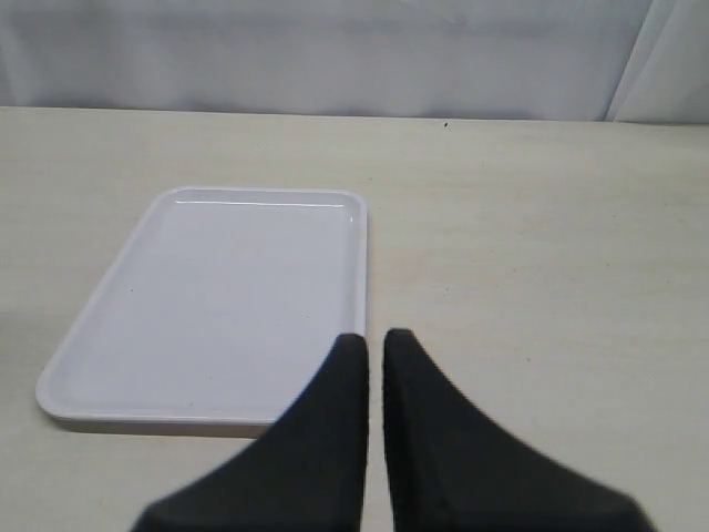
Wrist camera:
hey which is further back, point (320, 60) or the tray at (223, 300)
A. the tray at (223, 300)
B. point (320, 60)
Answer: B
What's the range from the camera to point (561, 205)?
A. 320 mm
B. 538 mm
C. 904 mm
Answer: B
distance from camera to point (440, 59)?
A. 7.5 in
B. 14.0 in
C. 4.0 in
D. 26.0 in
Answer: D
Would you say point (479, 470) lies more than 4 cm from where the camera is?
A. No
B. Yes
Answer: B
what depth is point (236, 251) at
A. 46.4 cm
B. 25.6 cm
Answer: A
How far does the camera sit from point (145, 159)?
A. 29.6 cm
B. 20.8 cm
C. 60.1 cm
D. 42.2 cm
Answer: C
